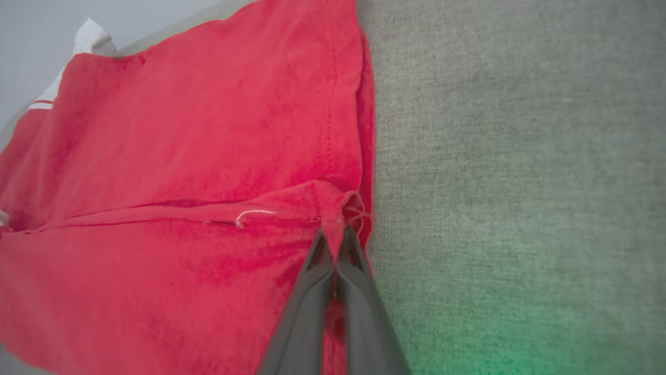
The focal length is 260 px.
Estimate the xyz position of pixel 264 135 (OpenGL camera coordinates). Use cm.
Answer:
(-3.3, 2.4, -12.4)

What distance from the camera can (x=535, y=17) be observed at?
3.98 inches

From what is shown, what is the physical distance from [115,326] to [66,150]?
180 millimetres

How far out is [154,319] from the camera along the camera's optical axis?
0.386 ft

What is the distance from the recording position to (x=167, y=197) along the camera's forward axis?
0.137 metres

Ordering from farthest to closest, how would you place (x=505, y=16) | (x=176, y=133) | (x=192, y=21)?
(x=192, y=21) → (x=176, y=133) → (x=505, y=16)

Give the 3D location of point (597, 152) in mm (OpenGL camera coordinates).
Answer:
(86, 11, -79)

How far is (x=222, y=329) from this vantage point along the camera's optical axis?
10.4cm

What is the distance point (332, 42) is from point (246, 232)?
98 millimetres

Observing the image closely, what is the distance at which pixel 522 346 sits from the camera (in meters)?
0.073

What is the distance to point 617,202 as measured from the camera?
7.3 centimetres

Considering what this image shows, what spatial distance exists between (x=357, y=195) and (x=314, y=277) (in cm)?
3.5

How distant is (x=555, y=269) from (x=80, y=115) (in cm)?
32.6

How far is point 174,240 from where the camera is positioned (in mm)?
127

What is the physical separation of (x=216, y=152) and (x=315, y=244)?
8.1 centimetres

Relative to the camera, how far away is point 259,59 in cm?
14.3

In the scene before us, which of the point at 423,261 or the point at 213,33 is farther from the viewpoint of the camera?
the point at 213,33

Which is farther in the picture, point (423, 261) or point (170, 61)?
point (170, 61)

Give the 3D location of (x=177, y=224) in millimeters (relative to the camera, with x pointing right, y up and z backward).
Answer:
(-80, -20, -129)

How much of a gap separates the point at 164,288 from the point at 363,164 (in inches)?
4.39

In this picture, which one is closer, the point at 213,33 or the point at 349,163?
the point at 349,163

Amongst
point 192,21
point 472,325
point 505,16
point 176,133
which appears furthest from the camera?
point 192,21

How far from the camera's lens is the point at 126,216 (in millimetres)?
145
